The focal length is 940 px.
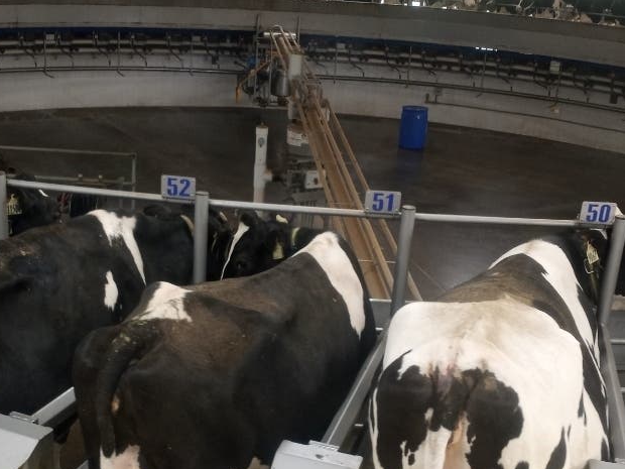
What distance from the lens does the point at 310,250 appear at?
4.15 meters

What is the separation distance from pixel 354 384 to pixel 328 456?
116cm

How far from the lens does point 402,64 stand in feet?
50.7

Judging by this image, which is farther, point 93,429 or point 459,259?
point 459,259

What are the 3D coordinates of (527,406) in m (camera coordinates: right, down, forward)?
(0.64, 0.52, 2.83)

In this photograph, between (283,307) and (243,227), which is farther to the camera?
(243,227)

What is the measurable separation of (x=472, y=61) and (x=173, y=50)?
4756 mm

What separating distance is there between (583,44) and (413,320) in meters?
12.2

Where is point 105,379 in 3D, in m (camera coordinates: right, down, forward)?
(-0.67, 0.47, 3.00)

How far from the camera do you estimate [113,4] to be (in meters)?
14.6

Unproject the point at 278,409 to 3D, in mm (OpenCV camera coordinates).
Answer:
(-123, 638, 3383)

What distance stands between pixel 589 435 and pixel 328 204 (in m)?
5.61

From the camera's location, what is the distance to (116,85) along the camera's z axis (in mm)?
14755

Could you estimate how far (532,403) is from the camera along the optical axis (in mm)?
2853

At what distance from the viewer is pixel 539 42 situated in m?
14.7

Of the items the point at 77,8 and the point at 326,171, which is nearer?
the point at 326,171

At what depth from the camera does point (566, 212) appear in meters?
11.0

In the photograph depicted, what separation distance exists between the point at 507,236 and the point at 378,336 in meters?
5.75

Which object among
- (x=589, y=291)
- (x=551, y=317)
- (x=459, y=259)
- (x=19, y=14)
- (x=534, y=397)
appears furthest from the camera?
(x=19, y=14)

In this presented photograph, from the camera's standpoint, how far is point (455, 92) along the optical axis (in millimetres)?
15301

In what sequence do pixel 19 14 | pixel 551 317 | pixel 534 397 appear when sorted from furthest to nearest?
pixel 19 14 > pixel 551 317 > pixel 534 397

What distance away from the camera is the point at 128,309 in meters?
4.37

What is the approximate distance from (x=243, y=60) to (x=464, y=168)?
4.69 metres
